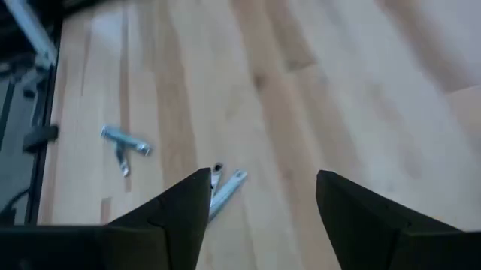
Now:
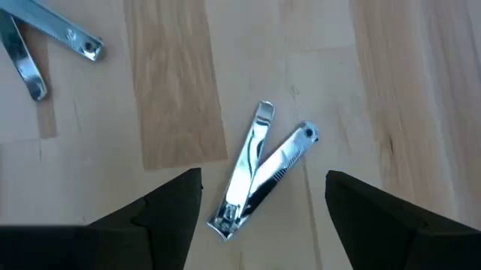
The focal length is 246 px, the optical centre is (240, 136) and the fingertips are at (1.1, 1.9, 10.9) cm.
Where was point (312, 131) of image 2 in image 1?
[241, 173]
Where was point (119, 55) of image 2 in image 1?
[156, 151]
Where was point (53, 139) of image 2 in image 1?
[129, 193]
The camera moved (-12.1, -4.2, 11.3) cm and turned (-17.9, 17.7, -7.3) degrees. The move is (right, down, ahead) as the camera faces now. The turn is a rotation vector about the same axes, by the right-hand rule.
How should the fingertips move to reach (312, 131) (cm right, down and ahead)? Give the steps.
Same point in image 1: (241, 173)
Lens distortion: small
With the camera's turn undone = (241, 173) rotated by (17.9, -17.7, 7.3) degrees = (162, 90)
Parallax in x = 162 - 312 = -150 px
Pixels from centre = 162 - 240 = -78 px
Depth = (focal length * move right - pixels from centre * move ahead) / parallax = (246 * (-12.1) - (-78) * 11.3) / (-150) = (-2976.6 - (-881.4)) / (-150) = -2095.2 / (-150) = 14.0 cm
Right of the camera = (x - centre x) * depth / focal length = (312 - 240) * 14.0 / 246 = 4.1 cm
Down from the camera = (y - centre y) * depth / focal length = (131 - 136) * 14.0 / 246 = -0.3 cm
Offset = (right, down, depth) - fingertips = (4.1, -0.3, 14.0) - (1.1, 1.9, 10.9) = (3.0, -2.2, 3.1) cm
Would the fingertips close on that exact spot? no
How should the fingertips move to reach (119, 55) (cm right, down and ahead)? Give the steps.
Same point in image 1: (156, 151)
Lens distortion: small
With the camera's turn undone = (156, 151) rotated by (17.9, -17.7, 7.3) degrees = (55, 49)
Parallax in x = 55 - 119 = -64 px
Pixels from centre = 55 - 240 = -185 px
Depth = (focal length * move right - pixels from centre * move ahead) / parallax = (246 * (-12.1) - (-185) * 11.3) / (-64) = (-2976.6 - (-2090.5)) / (-64) = -886.1 / (-64) = 13.8 cm
Right of the camera = (x - centre x) * depth / focal length = (119 - 240) * 13.8 / 246 = -6.8 cm
Down from the camera = (y - centre y) * depth / focal length = (55 - 136) * 13.8 / 246 = -4.5 cm
Offset = (right, down, depth) - fingertips = (-6.8, -4.5, 13.8) - (1.1, 1.9, 10.9) = (-7.9, -6.4, 2.9) cm
Would the fingertips close on that exact spot? no
